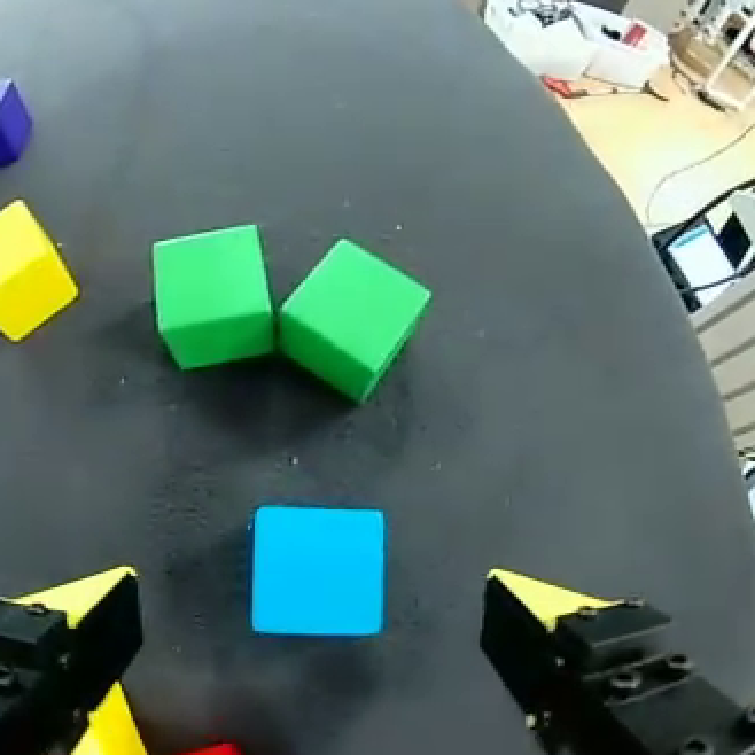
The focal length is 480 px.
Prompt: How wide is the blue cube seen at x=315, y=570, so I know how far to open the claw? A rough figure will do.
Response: around 0.03 meters

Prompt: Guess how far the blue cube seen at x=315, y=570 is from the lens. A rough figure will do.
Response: around 0.11 meters

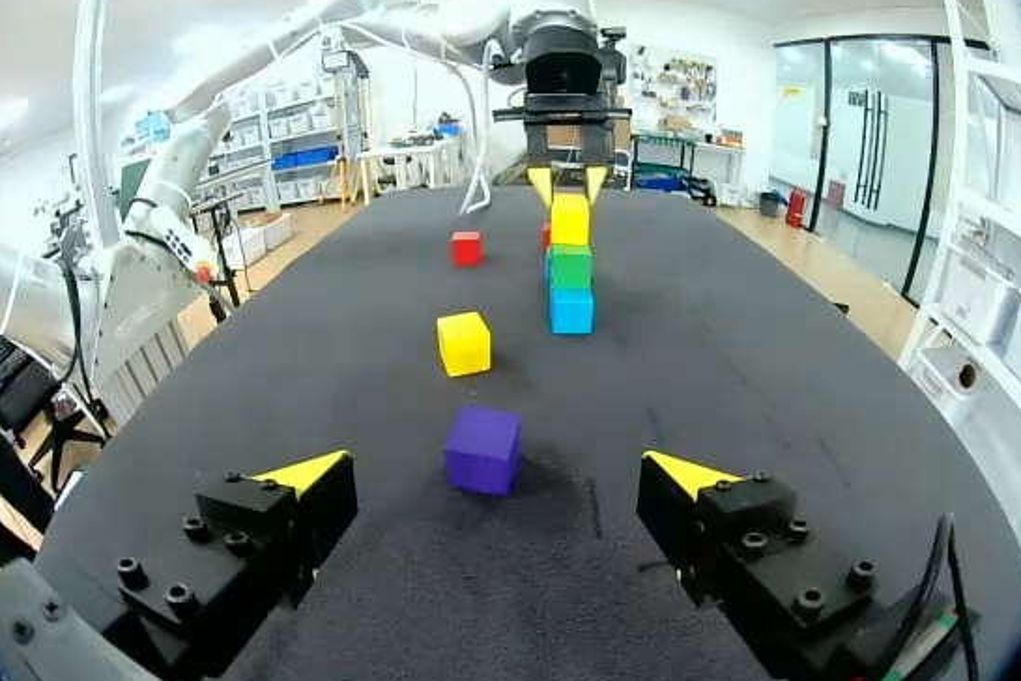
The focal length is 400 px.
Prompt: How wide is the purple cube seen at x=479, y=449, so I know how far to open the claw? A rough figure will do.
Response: around 0.03 meters

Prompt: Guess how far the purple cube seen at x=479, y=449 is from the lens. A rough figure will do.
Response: around 0.17 meters

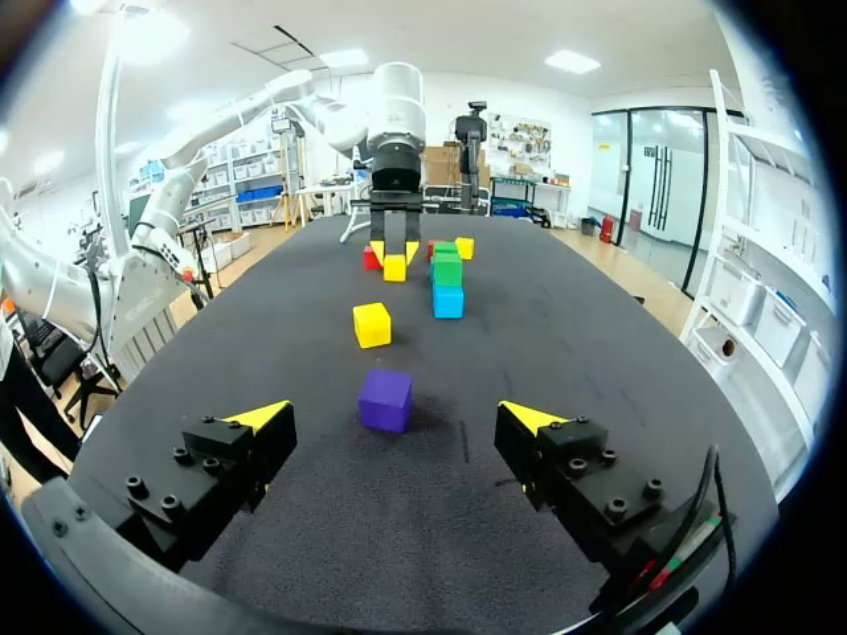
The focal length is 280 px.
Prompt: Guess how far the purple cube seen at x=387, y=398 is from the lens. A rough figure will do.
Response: around 0.17 meters

